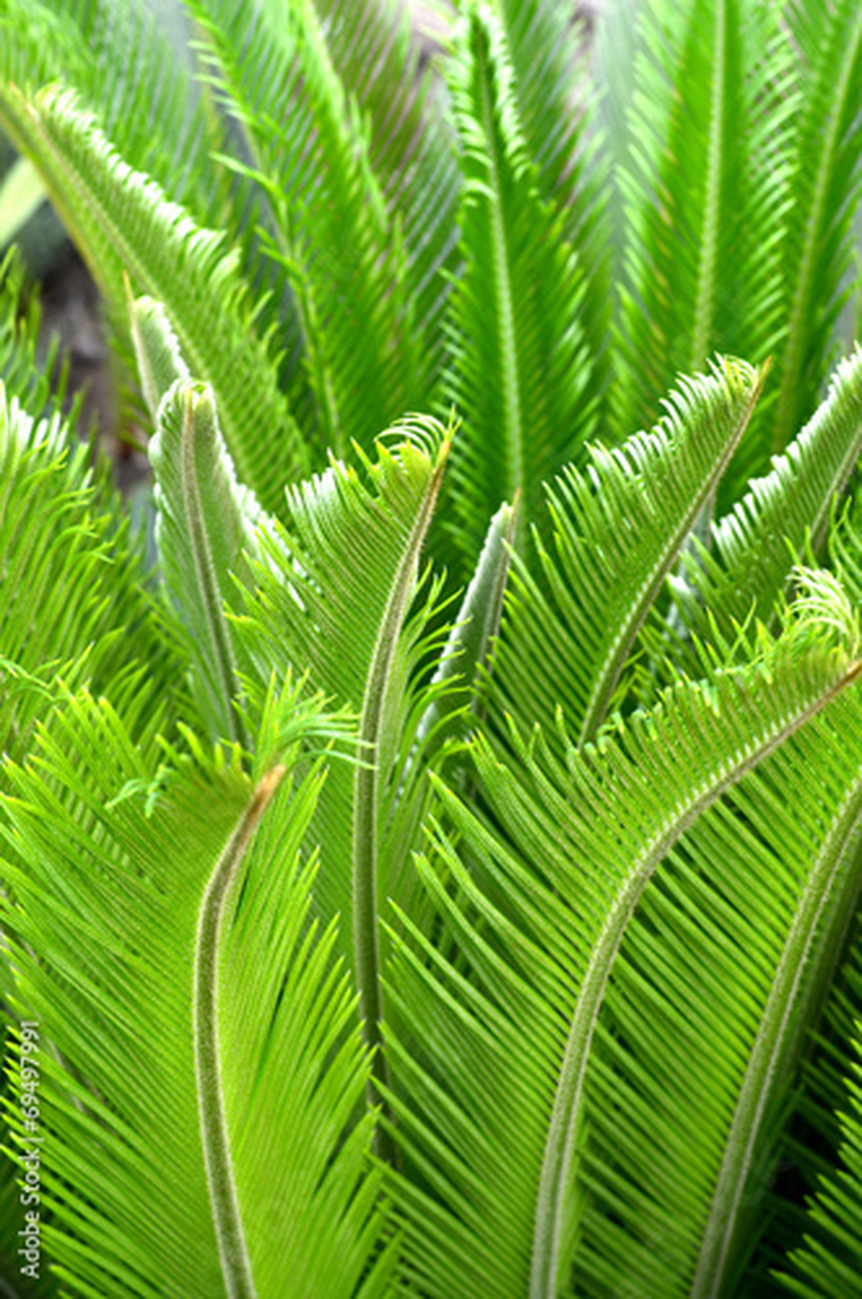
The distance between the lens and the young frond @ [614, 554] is 76.1 centimeters.
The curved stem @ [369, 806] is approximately 0.8 centimeters in width.
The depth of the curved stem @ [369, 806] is 72.3 centimeters.
